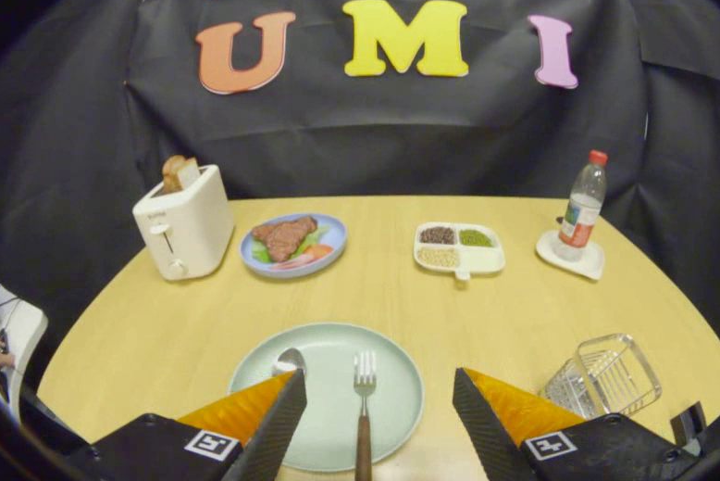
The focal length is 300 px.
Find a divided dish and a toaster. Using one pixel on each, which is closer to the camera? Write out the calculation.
Divided dish: pixel (458, 251), depth ≈ 50.2 cm
Toaster: pixel (182, 223), depth ≈ 37.1 cm
Compare the depths: 37.1 < 50.2
Closer: toaster
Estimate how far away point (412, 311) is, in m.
0.40
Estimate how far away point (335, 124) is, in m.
0.79
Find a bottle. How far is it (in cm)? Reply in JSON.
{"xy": [583, 207], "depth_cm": 43.5}
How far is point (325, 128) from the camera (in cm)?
79.0
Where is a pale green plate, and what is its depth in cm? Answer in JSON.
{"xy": [335, 348], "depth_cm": 32.9}
